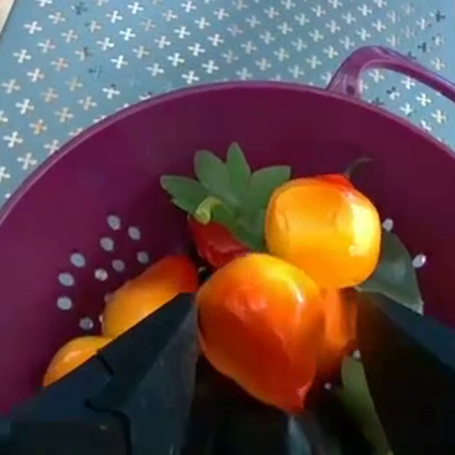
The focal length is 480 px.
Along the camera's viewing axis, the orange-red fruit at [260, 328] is 10.2 cm out.
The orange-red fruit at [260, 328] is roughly 3.0 cm across.
